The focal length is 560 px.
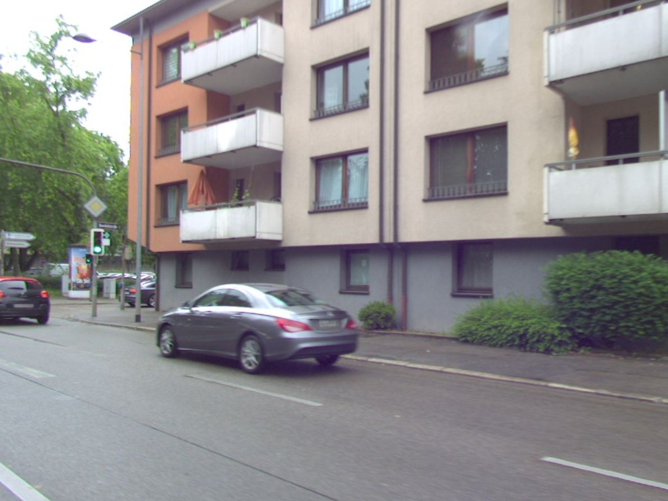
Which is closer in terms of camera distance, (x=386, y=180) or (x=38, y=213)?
(x=386, y=180)

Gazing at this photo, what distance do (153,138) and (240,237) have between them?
8.29 m

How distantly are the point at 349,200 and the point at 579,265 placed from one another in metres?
7.64

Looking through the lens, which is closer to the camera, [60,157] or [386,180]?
[386,180]

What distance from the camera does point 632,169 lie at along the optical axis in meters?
9.81

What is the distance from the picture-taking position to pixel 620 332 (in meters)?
9.83

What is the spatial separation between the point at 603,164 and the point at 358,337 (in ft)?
23.8

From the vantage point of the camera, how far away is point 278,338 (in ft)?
28.0

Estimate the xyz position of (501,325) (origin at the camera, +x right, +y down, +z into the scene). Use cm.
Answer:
(354, 153, 1152)

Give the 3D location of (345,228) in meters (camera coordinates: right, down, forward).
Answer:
(0.35, -0.61, 16.13)

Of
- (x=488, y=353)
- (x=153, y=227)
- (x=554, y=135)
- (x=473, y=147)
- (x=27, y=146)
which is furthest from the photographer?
(x=27, y=146)

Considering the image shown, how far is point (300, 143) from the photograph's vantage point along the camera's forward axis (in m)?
17.6

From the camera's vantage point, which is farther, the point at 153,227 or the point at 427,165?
the point at 153,227

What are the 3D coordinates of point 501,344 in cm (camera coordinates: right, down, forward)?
(351, 190, 1139)

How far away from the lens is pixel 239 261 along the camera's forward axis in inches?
816

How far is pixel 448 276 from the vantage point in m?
14.1

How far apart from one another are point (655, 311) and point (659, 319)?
0.49 feet

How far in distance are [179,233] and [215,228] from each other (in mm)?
3935

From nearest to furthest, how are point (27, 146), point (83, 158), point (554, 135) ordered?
point (554, 135) → point (27, 146) → point (83, 158)

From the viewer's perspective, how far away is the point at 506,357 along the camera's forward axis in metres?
10.9

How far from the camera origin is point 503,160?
13117mm

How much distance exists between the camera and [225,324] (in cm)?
955

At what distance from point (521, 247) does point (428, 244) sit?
2644 mm
